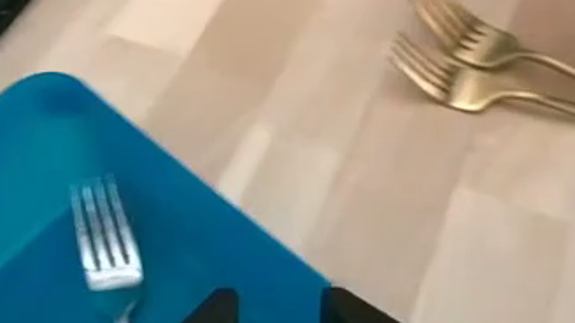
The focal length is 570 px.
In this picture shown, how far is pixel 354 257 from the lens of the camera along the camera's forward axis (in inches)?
9.14

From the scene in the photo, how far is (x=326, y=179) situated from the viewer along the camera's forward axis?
0.25m

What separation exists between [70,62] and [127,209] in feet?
0.34

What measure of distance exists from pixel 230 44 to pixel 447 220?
13.8 centimetres

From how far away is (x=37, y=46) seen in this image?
29.5 cm

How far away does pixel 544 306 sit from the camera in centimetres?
22.2

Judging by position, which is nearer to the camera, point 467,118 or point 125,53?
point 467,118

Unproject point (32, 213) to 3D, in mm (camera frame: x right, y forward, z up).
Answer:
(-107, 227, -22)

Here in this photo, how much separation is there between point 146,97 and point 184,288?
102 mm

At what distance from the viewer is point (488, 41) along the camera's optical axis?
0.961ft

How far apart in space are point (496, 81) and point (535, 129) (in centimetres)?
2.9

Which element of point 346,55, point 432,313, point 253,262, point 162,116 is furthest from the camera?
point 346,55

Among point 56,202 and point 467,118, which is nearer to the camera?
point 56,202

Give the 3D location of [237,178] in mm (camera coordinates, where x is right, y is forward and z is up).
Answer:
(-23, 252, -8)

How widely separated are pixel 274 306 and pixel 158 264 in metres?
0.06

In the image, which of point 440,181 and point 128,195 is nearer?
point 128,195

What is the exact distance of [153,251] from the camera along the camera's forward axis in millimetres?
228

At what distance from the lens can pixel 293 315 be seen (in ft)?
0.63

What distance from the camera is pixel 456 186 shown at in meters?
0.25

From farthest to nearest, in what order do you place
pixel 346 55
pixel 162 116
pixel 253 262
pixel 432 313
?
pixel 346 55 > pixel 162 116 > pixel 432 313 > pixel 253 262

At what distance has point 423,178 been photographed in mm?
253

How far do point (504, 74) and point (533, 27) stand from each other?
36 mm

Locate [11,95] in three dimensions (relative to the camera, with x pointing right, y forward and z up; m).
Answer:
(-0.097, 0.191, 0.023)
